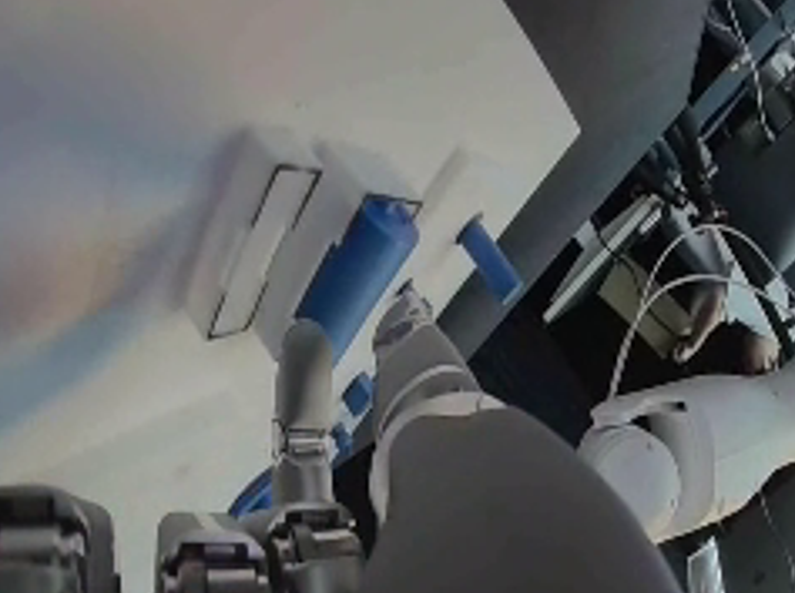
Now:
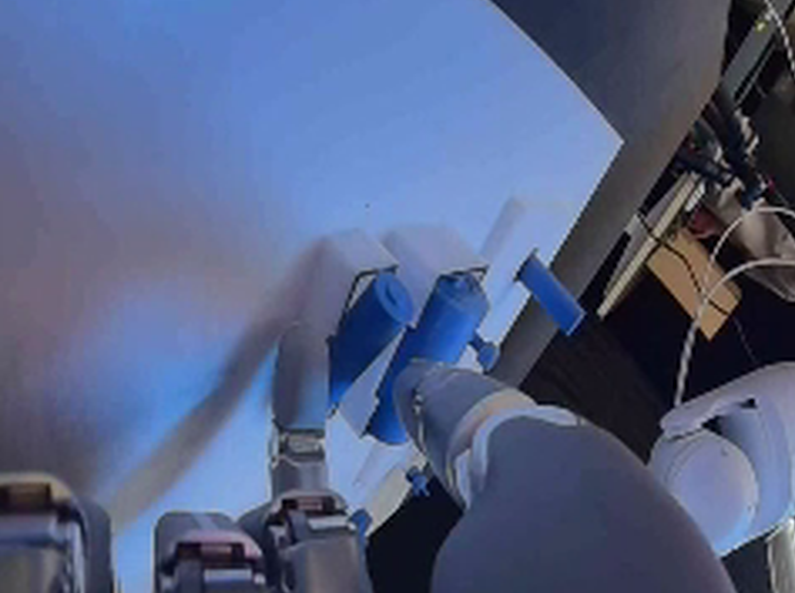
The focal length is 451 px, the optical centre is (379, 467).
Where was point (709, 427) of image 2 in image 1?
[638, 422]
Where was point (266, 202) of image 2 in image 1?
[192, 70]
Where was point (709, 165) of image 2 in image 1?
[666, 187]
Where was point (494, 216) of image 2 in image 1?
[438, 163]
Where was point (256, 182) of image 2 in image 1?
[183, 45]
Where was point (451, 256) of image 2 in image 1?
[383, 181]
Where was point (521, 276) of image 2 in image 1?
[464, 238]
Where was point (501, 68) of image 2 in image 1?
[456, 3]
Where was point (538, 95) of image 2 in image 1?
[494, 45]
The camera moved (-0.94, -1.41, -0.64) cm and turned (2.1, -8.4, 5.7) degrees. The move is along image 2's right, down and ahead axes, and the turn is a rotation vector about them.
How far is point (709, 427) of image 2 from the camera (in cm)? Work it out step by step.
Same point in image 1: (638, 422)
Lens distortion: too large to triangulate
Estimated depth ≈ 32.3 cm
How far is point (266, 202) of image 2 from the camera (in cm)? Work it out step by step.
Same point in image 1: (192, 70)
Lens distortion: too large to triangulate
Estimated depth ≈ 9.1 cm
